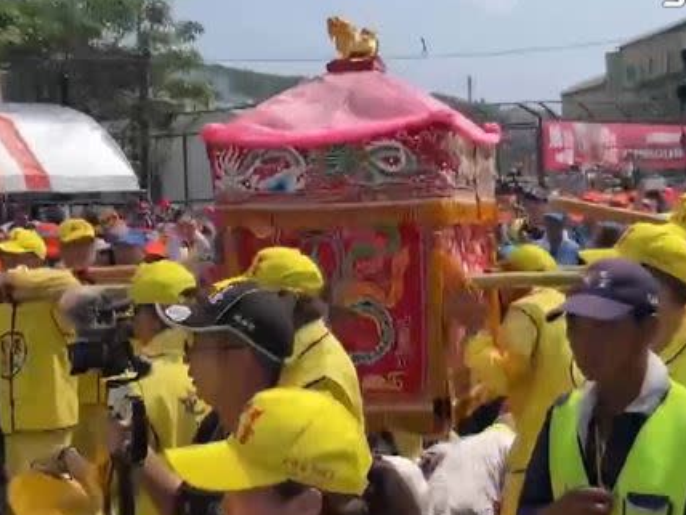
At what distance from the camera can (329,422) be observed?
2523 mm

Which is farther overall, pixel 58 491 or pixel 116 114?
pixel 116 114

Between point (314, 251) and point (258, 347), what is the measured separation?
11.2 ft

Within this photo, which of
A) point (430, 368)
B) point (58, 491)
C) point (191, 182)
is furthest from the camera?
point (191, 182)

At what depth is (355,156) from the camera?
6.92m

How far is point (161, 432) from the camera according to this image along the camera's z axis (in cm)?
426

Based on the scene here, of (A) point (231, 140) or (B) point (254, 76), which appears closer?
(A) point (231, 140)

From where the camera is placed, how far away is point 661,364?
11.1ft

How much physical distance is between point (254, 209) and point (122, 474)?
132 inches

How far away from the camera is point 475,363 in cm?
538

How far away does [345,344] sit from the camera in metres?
7.06

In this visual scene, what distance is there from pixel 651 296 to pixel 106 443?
5.64ft

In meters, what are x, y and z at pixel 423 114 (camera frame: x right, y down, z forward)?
(0.40, -0.71, 6.92)

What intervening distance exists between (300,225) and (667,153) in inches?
1024

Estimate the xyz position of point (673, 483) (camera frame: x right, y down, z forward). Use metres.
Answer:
(0.76, 0.52, 3.17)

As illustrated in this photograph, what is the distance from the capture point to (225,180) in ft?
23.6

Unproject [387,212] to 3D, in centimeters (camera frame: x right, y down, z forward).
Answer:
(22, -22, 688)

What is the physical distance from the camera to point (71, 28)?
96.8 feet

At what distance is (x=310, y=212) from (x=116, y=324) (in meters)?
2.54

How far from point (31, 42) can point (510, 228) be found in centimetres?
1812

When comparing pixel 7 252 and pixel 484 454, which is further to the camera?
pixel 7 252

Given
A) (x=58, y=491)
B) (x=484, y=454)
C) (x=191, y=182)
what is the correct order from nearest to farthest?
(x=58, y=491) < (x=484, y=454) < (x=191, y=182)

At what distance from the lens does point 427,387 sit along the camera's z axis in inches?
272
